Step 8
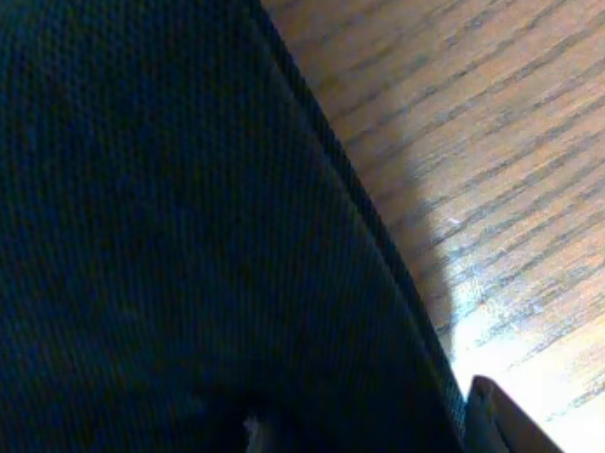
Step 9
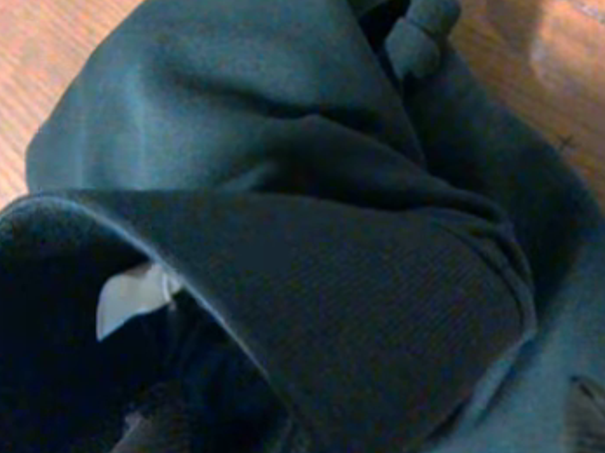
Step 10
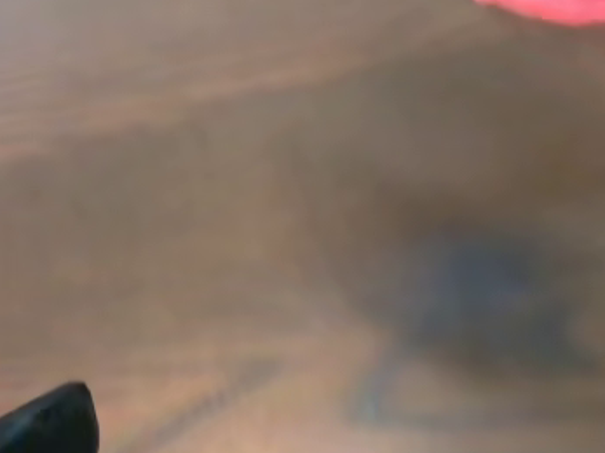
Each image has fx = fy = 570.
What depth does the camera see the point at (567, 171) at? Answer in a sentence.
The camera is 30.3 centimeters from the point at (567, 171).

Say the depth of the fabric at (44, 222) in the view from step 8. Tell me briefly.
Depth: 8.4 centimeters.

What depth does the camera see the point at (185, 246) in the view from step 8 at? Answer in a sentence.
I'd say 8.6 centimeters.

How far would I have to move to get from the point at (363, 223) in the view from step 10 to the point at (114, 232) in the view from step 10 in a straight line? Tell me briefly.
roughly 15.7 centimeters

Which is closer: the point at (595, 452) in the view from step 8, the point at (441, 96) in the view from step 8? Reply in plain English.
Going with the point at (441, 96) in the view from step 8.

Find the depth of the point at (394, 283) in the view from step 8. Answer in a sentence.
Its depth is about 9.2 centimeters.

